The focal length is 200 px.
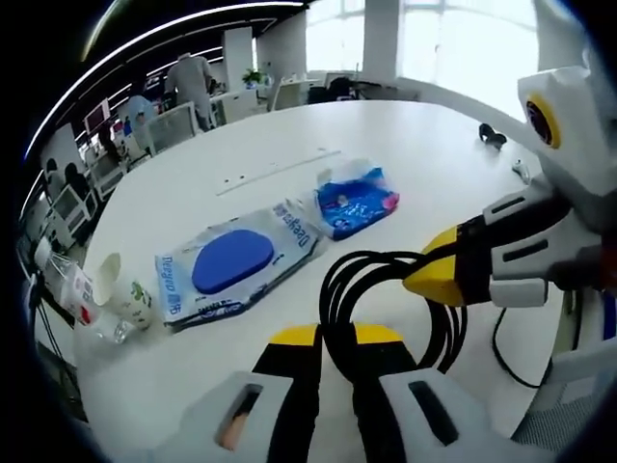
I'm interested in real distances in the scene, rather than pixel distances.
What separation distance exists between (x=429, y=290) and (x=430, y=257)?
1.14 inches

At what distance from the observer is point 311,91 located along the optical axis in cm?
213.0

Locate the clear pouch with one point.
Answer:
[233, 262]

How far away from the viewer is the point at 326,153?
441mm

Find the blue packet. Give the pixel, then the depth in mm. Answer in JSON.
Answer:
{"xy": [358, 199], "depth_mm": 300}

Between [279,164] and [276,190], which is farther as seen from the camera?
[279,164]

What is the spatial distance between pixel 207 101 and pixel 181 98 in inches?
13.60

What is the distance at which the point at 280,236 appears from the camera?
0.25 m

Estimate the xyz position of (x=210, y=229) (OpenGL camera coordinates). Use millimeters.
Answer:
(-169, 14, -258)

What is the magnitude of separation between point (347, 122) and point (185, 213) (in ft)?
1.93

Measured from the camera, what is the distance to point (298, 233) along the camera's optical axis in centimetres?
24.7

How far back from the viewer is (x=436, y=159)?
447 mm

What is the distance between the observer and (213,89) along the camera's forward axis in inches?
131.53

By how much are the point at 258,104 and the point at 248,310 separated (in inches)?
125.46

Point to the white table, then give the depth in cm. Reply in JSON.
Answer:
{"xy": [405, 145], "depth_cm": 49.9}

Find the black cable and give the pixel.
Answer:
(386, 289)

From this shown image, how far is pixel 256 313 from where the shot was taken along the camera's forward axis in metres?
0.20

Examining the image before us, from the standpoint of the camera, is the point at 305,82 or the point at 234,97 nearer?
the point at 234,97

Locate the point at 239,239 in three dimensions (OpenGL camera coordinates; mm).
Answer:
(-114, -1, -246)

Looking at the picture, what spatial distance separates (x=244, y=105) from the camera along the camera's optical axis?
7.447 ft

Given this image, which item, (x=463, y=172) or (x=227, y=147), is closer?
(x=463, y=172)
